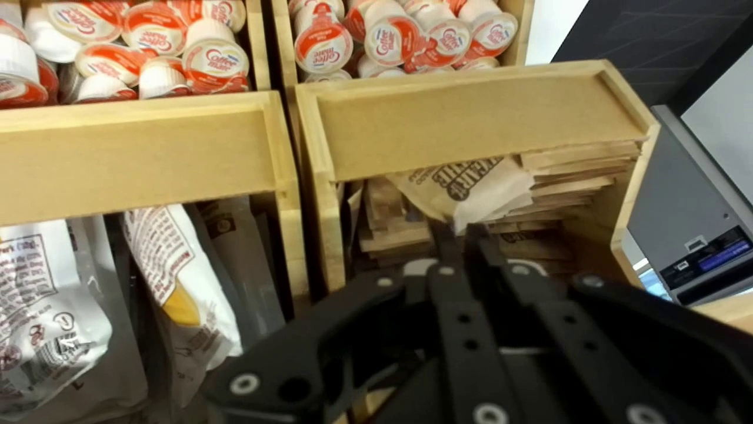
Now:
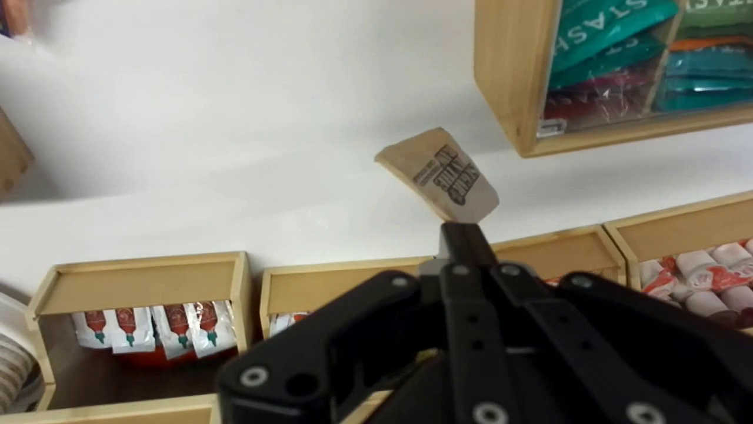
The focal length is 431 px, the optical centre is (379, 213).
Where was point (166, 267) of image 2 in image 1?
out of view
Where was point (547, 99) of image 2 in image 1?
out of view
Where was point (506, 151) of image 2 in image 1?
out of view
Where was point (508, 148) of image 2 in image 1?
out of view
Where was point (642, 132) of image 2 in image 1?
out of view
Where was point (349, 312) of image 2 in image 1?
on the gripper
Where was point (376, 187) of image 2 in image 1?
out of view
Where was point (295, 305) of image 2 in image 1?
out of view
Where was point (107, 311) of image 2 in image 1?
out of view
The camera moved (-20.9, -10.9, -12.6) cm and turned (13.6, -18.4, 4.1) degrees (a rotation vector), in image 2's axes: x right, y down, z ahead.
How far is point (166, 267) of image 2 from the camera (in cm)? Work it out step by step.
Match in image 1: out of view, so can't triangulate
Depth ≈ 39.6 cm
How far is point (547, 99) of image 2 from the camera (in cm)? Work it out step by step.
Match in image 1: out of view, so can't triangulate
Depth ≈ 22.1 cm
